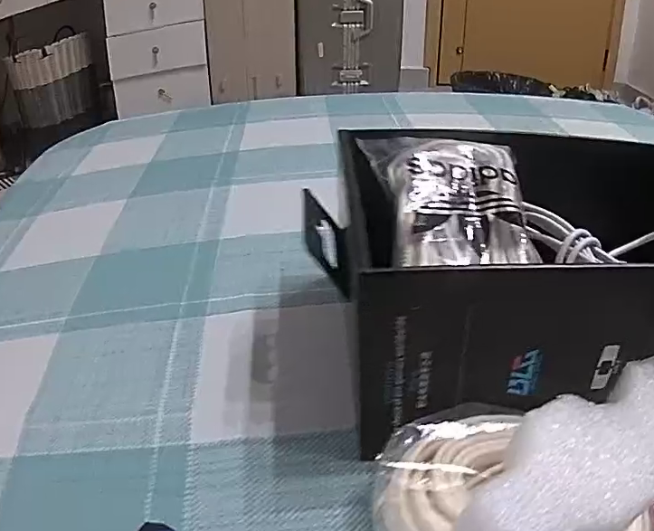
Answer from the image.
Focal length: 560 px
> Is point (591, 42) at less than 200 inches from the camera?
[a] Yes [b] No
[a] Yes
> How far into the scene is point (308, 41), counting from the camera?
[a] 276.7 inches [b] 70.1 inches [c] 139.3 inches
[b] 70.1 inches
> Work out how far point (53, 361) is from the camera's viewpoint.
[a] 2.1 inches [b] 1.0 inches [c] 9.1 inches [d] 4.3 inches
[c] 9.1 inches
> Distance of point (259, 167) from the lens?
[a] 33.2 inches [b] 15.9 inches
[b] 15.9 inches
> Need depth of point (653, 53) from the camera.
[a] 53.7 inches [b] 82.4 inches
[b] 82.4 inches
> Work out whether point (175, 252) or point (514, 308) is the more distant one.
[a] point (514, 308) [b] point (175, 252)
[b] point (175, 252)
